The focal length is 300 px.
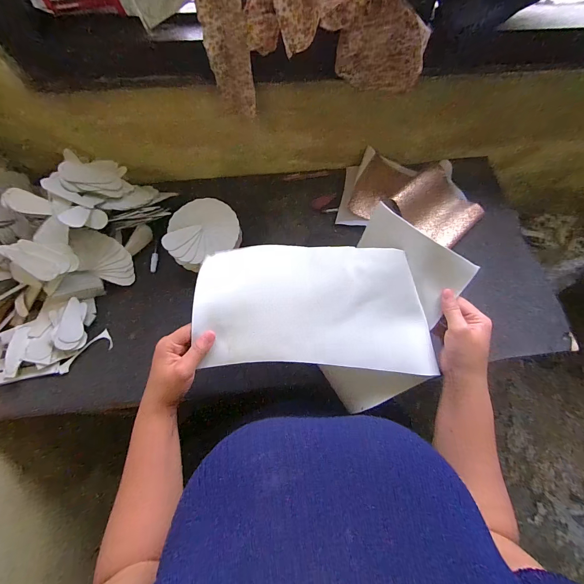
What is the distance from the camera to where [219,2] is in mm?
396

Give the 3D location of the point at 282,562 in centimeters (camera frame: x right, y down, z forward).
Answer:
(-0.9, 26.0, 28.5)

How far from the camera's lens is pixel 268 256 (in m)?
0.396

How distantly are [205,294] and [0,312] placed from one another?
1.223 feet

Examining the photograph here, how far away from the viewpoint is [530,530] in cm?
78.8

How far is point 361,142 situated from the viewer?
609 mm

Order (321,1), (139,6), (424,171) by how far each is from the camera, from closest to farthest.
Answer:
1. (321,1)
2. (139,6)
3. (424,171)

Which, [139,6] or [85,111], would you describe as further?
[85,111]

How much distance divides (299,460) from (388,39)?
59.9cm

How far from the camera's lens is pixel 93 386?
1.547 ft

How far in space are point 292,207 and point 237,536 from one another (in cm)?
52.3

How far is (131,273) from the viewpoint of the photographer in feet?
1.740

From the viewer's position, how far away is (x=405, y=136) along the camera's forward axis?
23.57 inches

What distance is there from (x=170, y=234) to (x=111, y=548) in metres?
0.413

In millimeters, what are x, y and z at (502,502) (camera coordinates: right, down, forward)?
(246, 246, 347)

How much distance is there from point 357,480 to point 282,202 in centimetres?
49.1

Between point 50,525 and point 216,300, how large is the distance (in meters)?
0.521

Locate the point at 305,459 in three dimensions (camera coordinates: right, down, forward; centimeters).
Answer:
(1.5, 18.6, 33.0)

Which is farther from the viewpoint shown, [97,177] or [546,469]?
[546,469]

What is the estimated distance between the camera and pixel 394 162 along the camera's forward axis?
0.641 metres

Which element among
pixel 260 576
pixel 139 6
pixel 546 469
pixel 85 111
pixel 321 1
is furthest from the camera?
pixel 546 469

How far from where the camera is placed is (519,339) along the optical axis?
1.701 feet

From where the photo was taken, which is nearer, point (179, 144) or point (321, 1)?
point (321, 1)
